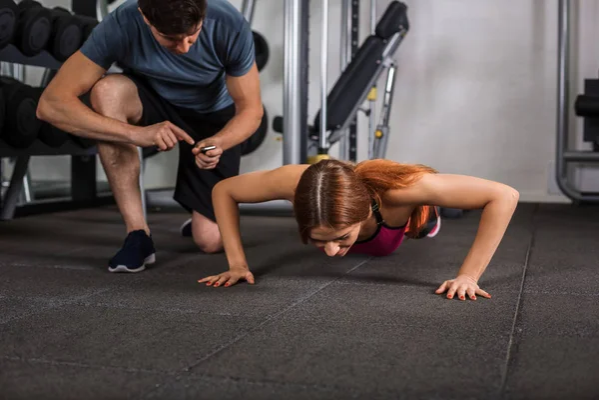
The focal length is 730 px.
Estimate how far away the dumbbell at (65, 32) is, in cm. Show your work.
Edges: (67, 10), (61, 62)
Actual span: about 20.0 cm
Apparent span = sqrt((67 - 61)^2 + (62 - 10)^2) = 52 px
Depth = focal length * actual span / apparent span = 730 * 20.0 / 52 = 280.8 cm
